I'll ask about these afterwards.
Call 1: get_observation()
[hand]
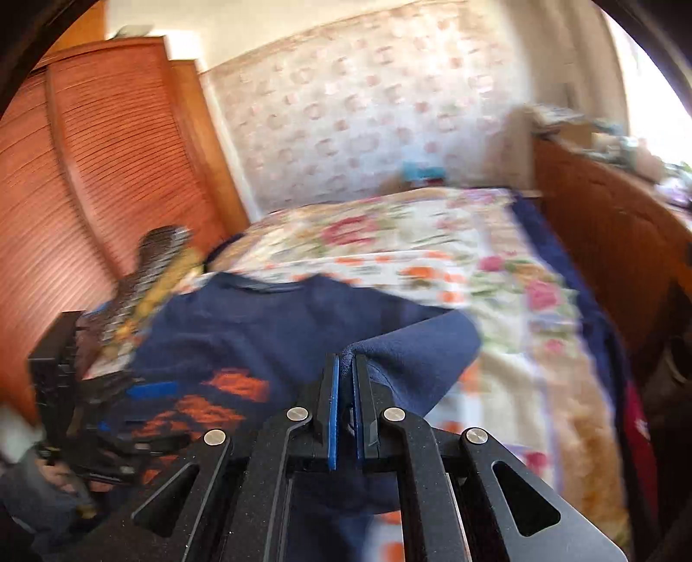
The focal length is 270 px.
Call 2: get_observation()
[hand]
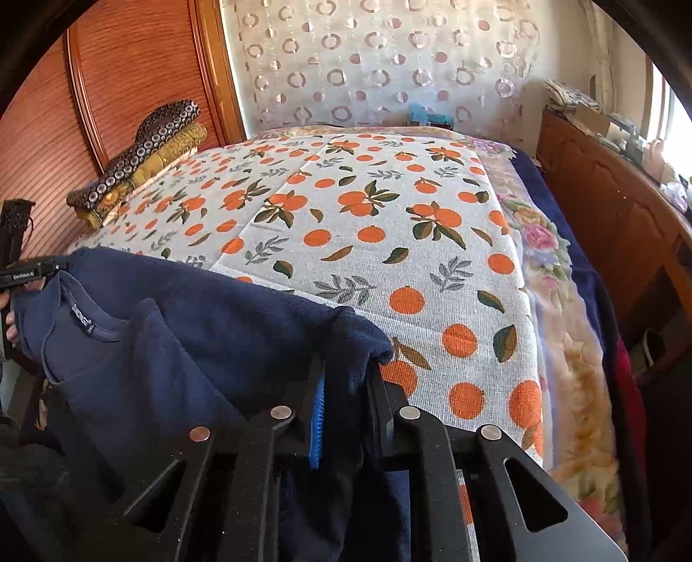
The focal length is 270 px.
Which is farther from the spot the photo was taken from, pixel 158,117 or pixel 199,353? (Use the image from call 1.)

Pixel 158,117.

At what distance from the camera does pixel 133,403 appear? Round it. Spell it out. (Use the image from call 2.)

Ten centimetres.

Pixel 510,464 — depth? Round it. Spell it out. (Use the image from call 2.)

Five centimetres.

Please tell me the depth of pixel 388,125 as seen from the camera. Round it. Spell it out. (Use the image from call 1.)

One hundred sixty-eight centimetres.

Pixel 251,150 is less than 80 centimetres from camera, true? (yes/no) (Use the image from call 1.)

No.

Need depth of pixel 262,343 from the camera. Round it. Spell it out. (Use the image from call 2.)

Thirteen centimetres.

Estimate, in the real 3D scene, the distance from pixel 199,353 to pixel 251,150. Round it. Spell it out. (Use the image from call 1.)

Two hundred twenty-one centimetres.

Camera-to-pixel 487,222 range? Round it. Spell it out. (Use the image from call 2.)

Twenty-one centimetres.

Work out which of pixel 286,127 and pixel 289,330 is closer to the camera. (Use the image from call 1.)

Pixel 289,330.

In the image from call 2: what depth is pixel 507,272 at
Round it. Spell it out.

Seventeen centimetres.

